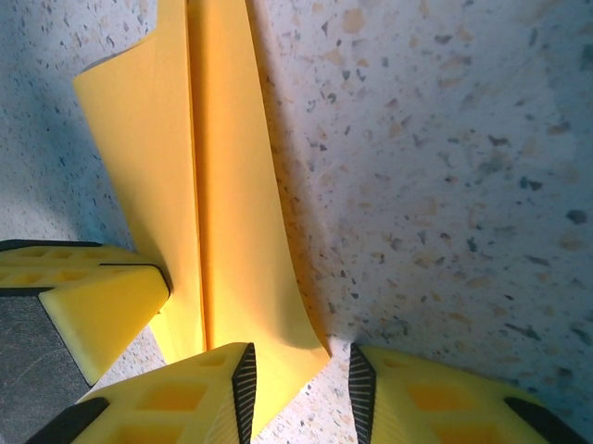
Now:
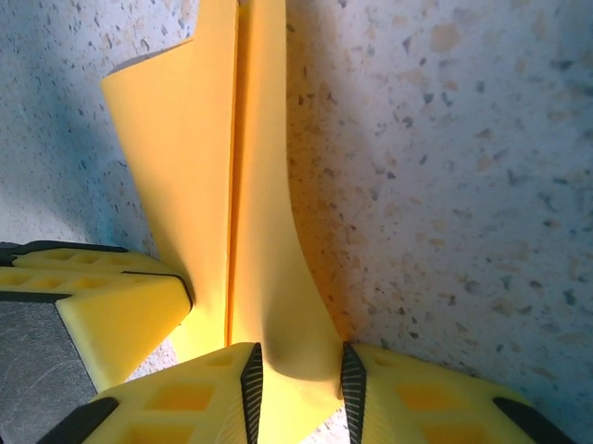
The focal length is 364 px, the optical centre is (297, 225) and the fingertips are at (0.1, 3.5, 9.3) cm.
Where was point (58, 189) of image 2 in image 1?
[40, 187]
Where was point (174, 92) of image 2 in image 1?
[138, 85]
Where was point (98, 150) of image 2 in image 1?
[75, 146]
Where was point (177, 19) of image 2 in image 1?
[136, 16]
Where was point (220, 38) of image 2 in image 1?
[172, 31]
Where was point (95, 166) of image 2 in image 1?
[73, 162]
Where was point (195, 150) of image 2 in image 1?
[160, 138]
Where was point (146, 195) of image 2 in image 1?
[120, 187]
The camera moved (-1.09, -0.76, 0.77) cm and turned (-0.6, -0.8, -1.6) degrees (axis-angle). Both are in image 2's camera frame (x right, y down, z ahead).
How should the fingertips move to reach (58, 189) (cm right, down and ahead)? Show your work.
Same point in image 1: (40, 187)
Lens distortion: small, but the point shifts too little to triangulate reliably
Estimated depth ≈ 20.1 cm
Right of the camera ≈ -13.4 cm
Down from the camera ≈ -2.1 cm
Offset = (right, down, depth) - fingertips = (-13.4, -2.1, 20.1) - (0.1, 3.5, 9.3) = (-13.5, -5.6, 10.8) cm
If I closed now, would that point be between the fingertips? no
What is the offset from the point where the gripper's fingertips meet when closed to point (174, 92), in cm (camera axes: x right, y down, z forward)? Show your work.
Same point in image 1: (138, 85)
Lens distortion: small
Without the rotation = (138, 85) rotated by (0.6, 0.8, 1.6) degrees = (147, 77)
Shift in x = 147 - 174 = -27 px
Pixels from centre = 147 - 297 = -150 px
Depth = (focal length * move right - pixels from centre * move ahead) / shift = (364 * (-1.09) - (-150) * 0.77) / (-27) = (-396.76 - (-115.5)) / (-27) = -281.26 / (-27) = 10.4 cm
Right of the camera = (x - centre x) * depth / focal length = (174 - 297) * 10.4 / 364 = -3.5 cm
Down from the camera = (y - centre y) * depth / focal length = (92 - 225) * 10.4 / 364 = -3.8 cm
Offset = (right, down, depth) - fingertips = (-3.5, -3.8, 10.4) - (0.1, 3.5, 9.3) = (-3.6, -7.3, 1.1) cm
If I closed now, would that point be between the fingertips? no
